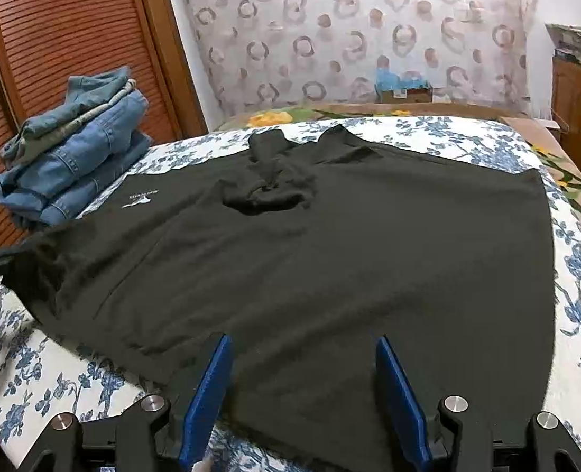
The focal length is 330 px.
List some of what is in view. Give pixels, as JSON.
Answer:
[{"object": "wooden slatted wardrobe", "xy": [16, 56]}]

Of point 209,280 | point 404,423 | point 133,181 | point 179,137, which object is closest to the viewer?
point 404,423

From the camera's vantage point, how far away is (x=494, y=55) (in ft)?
4.928

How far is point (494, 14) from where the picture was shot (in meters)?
1.347

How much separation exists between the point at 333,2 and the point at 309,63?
1.485 feet

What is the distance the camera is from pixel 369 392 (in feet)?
0.414

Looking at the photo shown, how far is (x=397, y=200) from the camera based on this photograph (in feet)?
0.784

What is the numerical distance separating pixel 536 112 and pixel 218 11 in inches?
86.75

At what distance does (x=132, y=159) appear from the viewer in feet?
1.644

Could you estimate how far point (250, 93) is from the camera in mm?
2222

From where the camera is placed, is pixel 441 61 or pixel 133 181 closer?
pixel 133 181

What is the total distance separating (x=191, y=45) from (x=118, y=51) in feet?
3.944

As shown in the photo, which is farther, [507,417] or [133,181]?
[133,181]

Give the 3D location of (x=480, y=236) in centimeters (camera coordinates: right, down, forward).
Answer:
(12.2, -0.2, 19.0)

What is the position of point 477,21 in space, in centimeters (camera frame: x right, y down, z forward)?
(107.6, -129.4, 142.5)

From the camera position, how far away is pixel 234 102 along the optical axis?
2.303 m

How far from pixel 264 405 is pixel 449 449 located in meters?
0.091

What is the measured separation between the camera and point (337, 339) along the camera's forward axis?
15.1 cm
